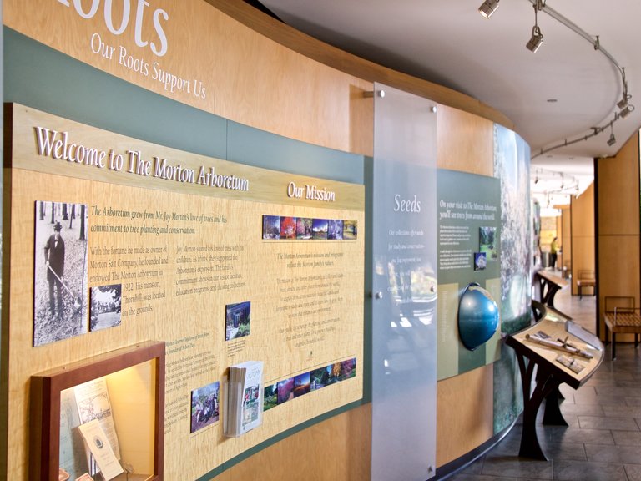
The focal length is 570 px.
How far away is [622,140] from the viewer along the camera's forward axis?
9205 millimetres

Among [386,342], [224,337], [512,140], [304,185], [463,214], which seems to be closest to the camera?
[224,337]

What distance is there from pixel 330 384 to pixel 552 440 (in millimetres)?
3295

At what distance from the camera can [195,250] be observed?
2.40m

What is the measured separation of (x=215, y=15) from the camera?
2.56 metres

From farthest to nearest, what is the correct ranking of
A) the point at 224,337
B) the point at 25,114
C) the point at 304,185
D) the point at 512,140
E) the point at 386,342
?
1. the point at 512,140
2. the point at 386,342
3. the point at 304,185
4. the point at 224,337
5. the point at 25,114

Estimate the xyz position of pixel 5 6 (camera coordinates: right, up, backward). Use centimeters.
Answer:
(-88, 66, -165)

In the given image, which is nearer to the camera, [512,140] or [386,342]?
[386,342]

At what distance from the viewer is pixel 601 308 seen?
35.0 feet

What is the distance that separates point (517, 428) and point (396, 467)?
2579mm

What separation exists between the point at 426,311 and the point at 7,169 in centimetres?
319

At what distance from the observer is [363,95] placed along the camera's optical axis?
374 centimetres

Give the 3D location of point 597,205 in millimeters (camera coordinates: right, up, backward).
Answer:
(5367, 688, -10868)

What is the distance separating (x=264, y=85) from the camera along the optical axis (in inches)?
115

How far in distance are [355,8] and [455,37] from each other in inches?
38.0

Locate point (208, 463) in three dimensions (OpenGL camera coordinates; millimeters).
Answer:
(-489, -973, -2527)

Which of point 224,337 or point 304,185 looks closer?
point 224,337

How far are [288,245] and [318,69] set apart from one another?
3.53ft

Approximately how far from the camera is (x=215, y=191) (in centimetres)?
253

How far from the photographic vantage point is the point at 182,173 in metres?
2.34

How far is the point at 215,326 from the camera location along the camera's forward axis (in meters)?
2.55

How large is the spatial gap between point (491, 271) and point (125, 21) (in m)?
4.03
